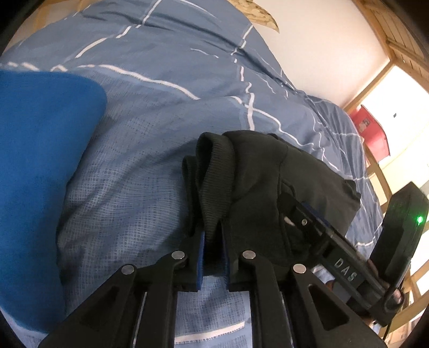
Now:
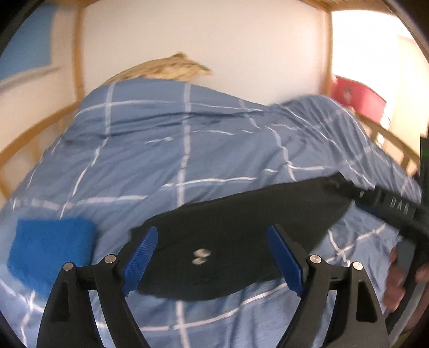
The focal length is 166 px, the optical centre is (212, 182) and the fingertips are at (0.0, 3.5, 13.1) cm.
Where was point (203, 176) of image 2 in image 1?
[271, 113]
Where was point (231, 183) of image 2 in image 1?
[287, 137]
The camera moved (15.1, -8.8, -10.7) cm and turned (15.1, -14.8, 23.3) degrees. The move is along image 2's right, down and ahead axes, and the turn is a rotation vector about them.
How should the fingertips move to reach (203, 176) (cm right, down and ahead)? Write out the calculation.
Match in image 1: (271, 113)
Lens distortion: noticeable, but triangulation still works here
Corrected for the turn = (271, 113) rotated by (-15.1, 14.8, -23.3) degrees = (290, 129)
Parallax in x = 290 - 203 = 87 px
Pixels from centre = 290 - 212 = 78 px
Depth = (focal length * move right - pixels from centre * move ahead) / parallax = (166 * 15.1 - 78 * (-10.7)) / 87 = (2506.6 - (-834.6)) / 87 = 3341.2 / 87 = 38.4 cm
Right of the camera = (x - centre x) * depth / focal length = (203 - 212) * 38.4 / 166 = -2.1 cm
Down from the camera = (y - centre y) * depth / focal length = (176 - 182) * 38.4 / 166 = -1.4 cm
Offset = (right, down, depth) - fingertips = (-2.1, -1.4, 38.4) - (0.0, 3.5, 13.1) = (-2.1, -4.9, 25.3) cm
Between the fingers? no
